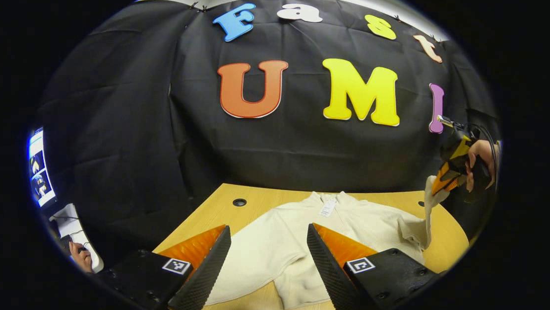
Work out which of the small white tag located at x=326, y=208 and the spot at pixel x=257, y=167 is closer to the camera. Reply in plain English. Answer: The closer one is the small white tag located at x=326, y=208.
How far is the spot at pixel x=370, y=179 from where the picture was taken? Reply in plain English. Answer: The camera is 600mm from the spot at pixel x=370, y=179.
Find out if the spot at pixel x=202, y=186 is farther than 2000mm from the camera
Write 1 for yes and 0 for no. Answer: 0
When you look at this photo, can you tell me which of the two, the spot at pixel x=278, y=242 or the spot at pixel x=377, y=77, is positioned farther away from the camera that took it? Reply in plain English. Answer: The spot at pixel x=377, y=77, it's more distant.
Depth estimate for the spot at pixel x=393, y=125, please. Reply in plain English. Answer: Approximately 509mm.
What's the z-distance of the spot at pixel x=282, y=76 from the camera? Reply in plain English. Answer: Around 580mm.
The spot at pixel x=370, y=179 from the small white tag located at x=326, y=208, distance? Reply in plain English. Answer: It comes to 271mm.
